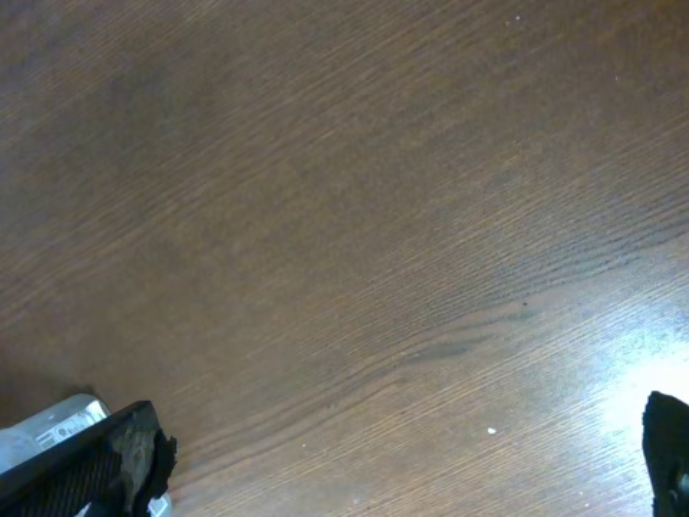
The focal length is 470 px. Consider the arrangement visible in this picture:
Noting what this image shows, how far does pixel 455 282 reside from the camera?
0.303 meters

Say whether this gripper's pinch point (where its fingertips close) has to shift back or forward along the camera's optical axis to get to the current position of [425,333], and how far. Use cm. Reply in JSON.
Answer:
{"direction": "forward", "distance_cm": 21.5}

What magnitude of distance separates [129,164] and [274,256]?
0.380 ft

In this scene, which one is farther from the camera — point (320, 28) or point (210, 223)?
point (210, 223)

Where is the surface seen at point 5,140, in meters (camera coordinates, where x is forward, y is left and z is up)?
(0.336, 0.231, 0.081)

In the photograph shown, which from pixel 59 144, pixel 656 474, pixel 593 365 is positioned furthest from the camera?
pixel 59 144

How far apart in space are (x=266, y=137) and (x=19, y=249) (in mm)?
194

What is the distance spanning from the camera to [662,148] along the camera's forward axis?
27.4cm

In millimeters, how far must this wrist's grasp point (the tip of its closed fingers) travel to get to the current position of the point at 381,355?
225

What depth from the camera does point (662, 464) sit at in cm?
8.2

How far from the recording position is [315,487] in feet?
1.100

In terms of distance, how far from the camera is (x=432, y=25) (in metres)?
0.286

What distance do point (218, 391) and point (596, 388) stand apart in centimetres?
25.9

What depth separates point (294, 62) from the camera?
0.987 ft

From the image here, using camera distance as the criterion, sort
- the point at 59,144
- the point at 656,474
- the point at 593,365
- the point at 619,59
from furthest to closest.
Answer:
1. the point at 59,144
2. the point at 593,365
3. the point at 619,59
4. the point at 656,474

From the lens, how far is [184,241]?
1.071 ft

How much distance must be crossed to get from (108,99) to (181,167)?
0.066 meters

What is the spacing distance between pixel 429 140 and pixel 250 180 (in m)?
0.121

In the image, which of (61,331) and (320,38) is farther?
(61,331)

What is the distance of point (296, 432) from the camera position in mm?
332

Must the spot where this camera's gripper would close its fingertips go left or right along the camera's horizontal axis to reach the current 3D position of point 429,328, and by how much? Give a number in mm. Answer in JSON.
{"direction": "right", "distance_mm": 50}

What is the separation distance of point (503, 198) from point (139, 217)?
0.244m

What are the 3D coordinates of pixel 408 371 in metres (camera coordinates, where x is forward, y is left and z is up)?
(0.315, -0.044, -0.077)

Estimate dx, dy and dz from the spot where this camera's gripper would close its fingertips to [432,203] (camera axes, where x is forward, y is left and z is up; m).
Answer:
(0.204, -0.050, 0.070)

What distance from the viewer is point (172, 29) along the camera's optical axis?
310 mm

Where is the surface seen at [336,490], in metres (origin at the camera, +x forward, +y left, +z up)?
(0.333, 0.005, -0.165)

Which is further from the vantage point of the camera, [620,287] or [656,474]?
[620,287]
